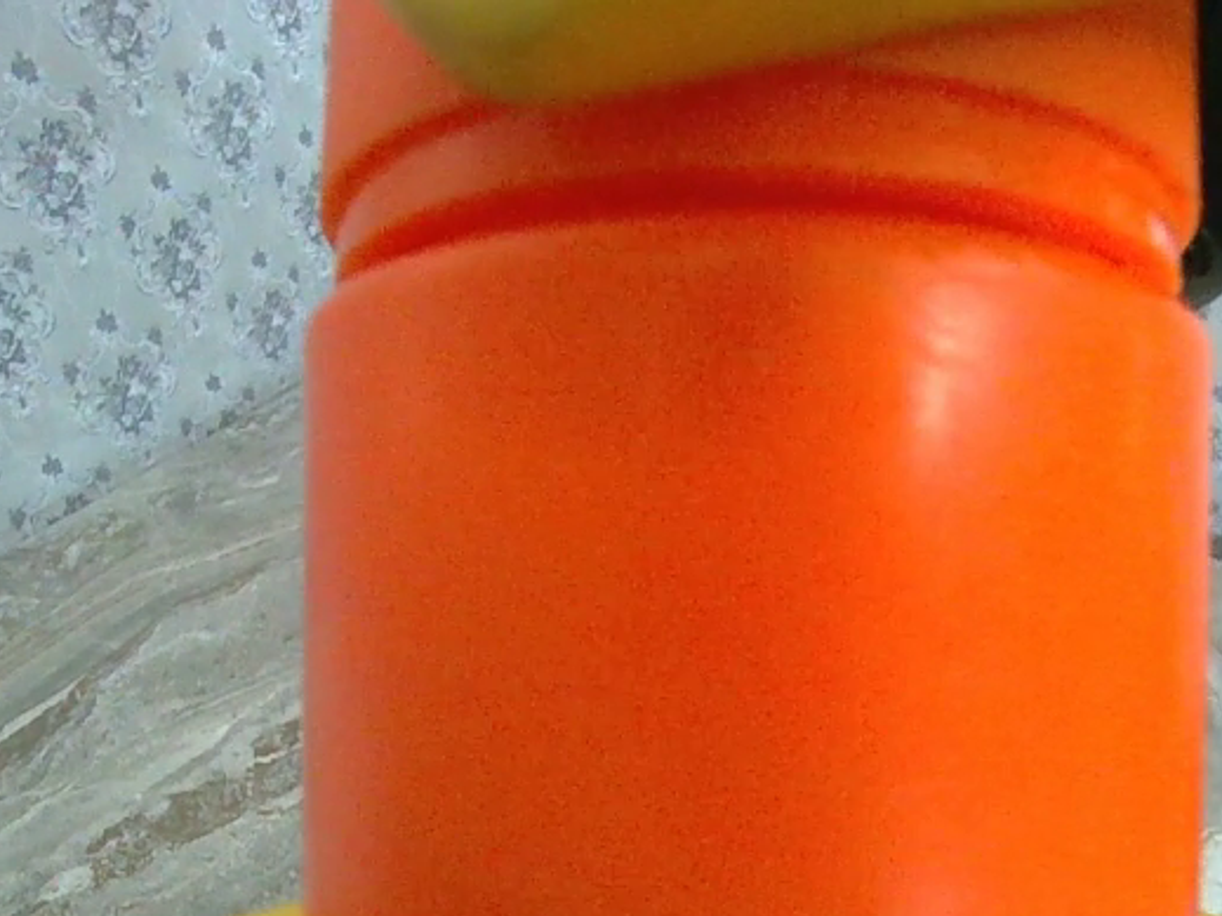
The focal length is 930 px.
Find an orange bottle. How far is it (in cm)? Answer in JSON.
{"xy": [759, 410], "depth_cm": 4.6}
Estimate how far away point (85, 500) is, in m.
0.544
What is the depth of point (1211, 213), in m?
0.101
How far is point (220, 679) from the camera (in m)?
0.433
